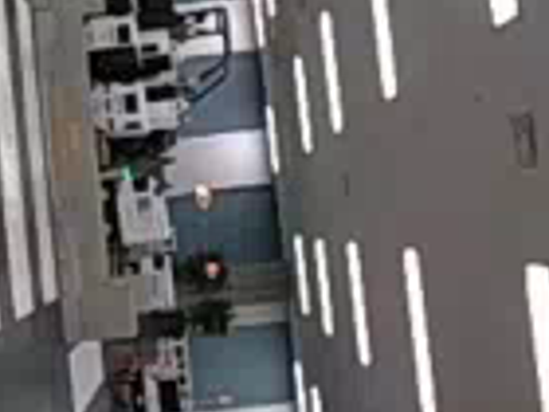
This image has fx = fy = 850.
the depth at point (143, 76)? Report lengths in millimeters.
~7219 millimeters
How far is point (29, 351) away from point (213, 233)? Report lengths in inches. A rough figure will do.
~110 inches
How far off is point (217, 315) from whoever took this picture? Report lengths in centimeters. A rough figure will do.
~780 centimeters
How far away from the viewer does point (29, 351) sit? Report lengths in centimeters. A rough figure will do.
~508 centimeters
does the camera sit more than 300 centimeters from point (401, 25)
yes
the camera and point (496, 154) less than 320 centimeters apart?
no
